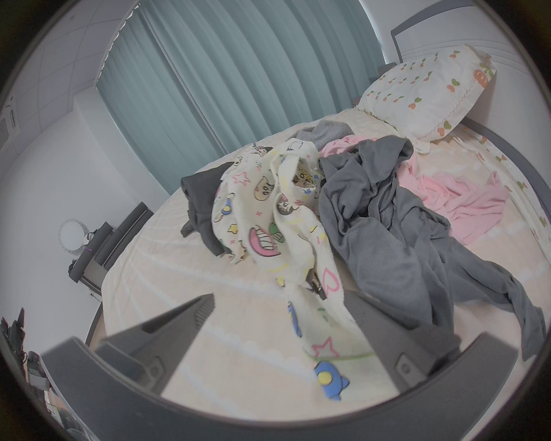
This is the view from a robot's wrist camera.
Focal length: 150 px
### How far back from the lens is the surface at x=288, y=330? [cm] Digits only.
14.1

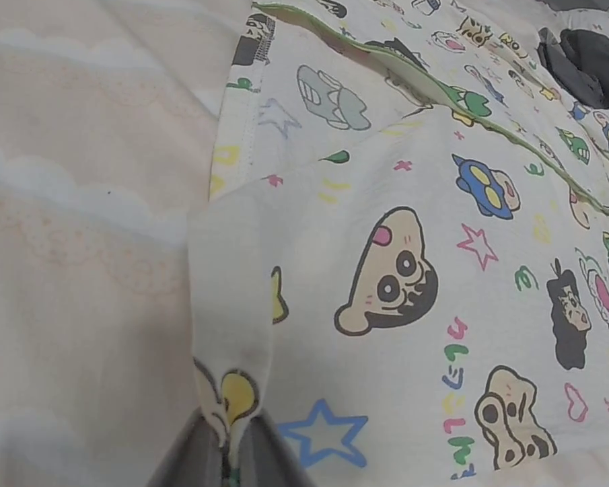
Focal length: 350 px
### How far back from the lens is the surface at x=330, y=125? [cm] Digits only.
17.3

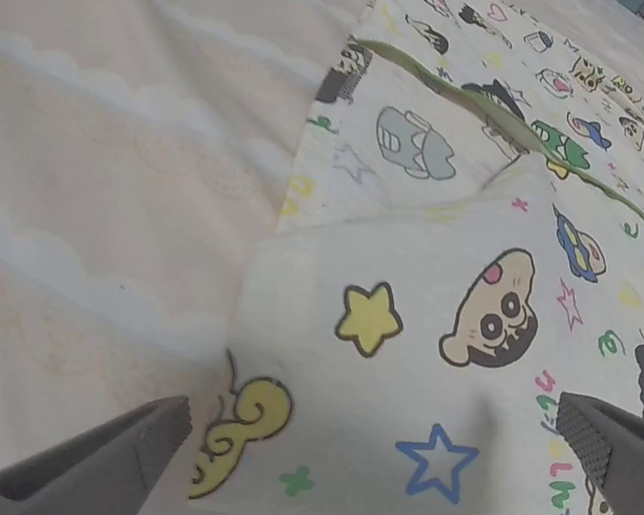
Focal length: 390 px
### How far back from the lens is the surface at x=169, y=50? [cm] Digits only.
16.4

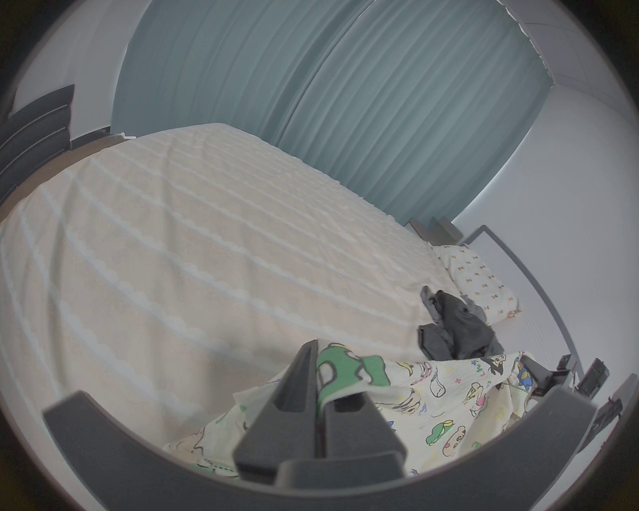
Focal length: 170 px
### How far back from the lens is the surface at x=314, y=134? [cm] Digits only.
100.4

